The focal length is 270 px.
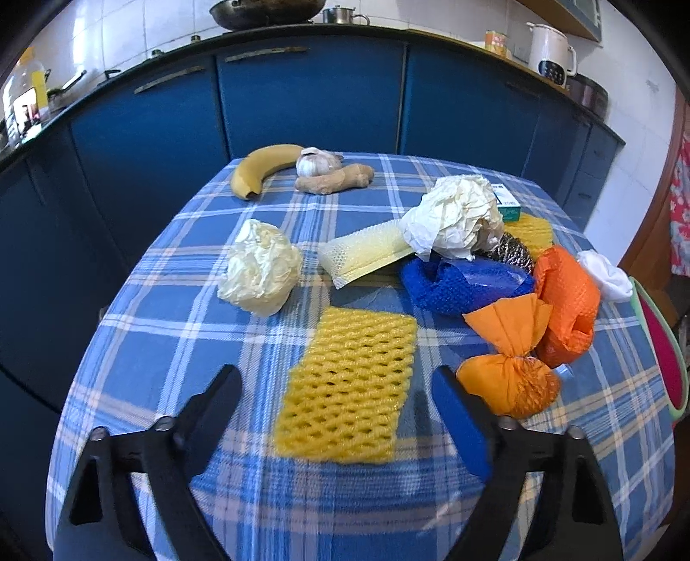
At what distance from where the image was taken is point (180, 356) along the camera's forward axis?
14.5 cm

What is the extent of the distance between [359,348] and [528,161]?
0.895m

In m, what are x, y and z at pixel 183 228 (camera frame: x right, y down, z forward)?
(-0.166, -0.071, 0.244)

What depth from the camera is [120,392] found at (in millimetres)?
122

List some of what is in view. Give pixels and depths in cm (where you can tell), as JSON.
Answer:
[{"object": "yellow foam net", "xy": [349, 384]}, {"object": "orange twist", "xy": [509, 380], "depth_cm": 11.1}, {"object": "checked worktop", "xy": [173, 345], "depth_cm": 15.0}, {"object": "banana", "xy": [263, 166], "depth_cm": 29.8}, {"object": "orange bag", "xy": [565, 302], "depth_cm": 10.9}]

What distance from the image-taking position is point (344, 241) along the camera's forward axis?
0.178 metres

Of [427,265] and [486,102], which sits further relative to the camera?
[486,102]

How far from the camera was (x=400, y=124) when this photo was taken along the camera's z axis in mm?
503

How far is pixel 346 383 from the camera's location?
0.124 metres

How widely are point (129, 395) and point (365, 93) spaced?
605 millimetres

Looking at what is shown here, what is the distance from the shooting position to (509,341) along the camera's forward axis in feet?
0.392

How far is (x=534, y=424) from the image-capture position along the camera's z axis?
0.368 feet

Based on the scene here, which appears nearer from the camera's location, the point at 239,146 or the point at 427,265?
the point at 427,265

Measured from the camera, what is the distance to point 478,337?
0.155 meters

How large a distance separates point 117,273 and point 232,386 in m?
0.789

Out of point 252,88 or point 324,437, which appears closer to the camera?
point 324,437

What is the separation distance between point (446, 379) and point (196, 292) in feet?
0.578

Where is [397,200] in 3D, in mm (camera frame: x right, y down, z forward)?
(63, -103, 271)
